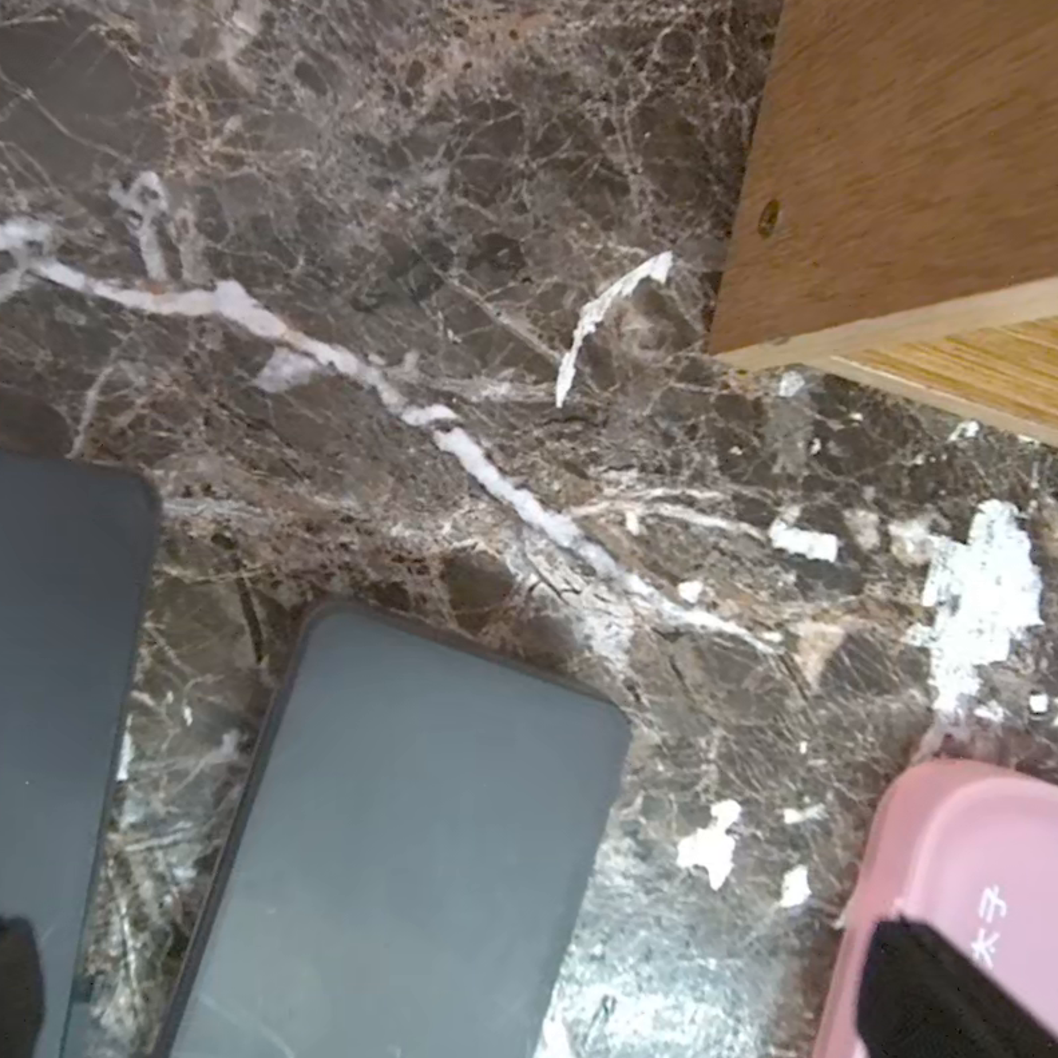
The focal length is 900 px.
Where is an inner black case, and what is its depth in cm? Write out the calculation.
Location: (387, 883)
Endpoints: (197, 928), (538, 1029)
Size in pixels = sqrt((538 - 197)^2 + (1029 - 928)^2) = 356 px
Actual size: about 6.7 cm
Depth = focal length * actual size / size in pixels = 900 * 6.7 / 356 = 16.9 cm
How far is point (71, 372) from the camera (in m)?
0.181
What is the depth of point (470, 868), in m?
0.170
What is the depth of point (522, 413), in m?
0.199
